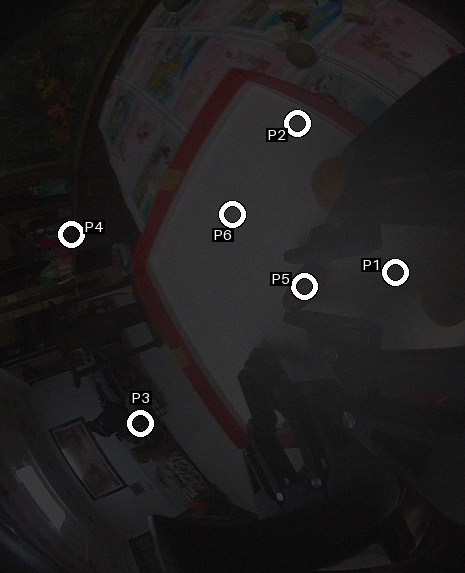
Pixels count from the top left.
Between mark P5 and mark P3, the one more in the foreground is mark P5.
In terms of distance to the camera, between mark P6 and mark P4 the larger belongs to mark P4.
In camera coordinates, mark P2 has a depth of 4.5 inches.
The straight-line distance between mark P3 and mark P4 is 111.8 inches.
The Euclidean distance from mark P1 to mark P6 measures 5.0 inches.
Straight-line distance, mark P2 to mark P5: 4.4 inches.
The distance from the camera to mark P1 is 4.0 inches.
